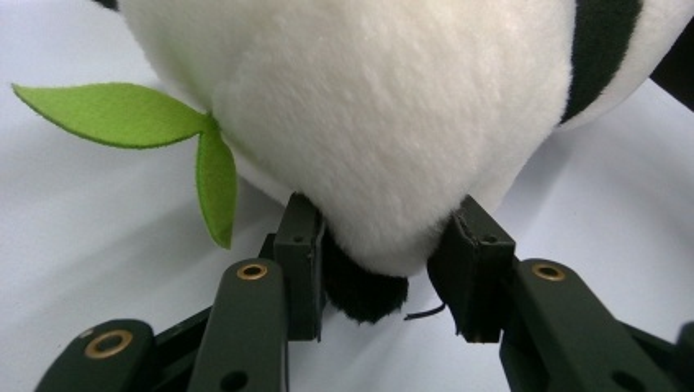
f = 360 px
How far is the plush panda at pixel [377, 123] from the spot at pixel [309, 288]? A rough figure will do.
The 3D distance between the plush panda at pixel [377, 123] and the spot at pixel [309, 288] comes to 0.04m.
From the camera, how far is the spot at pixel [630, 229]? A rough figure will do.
The range from the camera to the spot at pixel [630, 229] is 0.22m.
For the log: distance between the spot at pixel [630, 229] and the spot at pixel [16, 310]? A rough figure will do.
The spot at pixel [630, 229] and the spot at pixel [16, 310] sit about 0.30m from each other.
